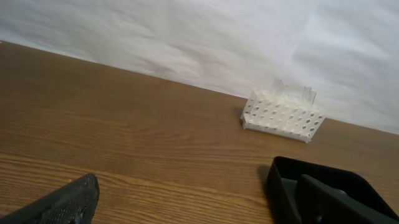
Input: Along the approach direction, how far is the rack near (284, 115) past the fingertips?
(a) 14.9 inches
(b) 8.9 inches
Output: a
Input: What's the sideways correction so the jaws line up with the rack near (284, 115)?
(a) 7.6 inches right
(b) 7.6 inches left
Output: a
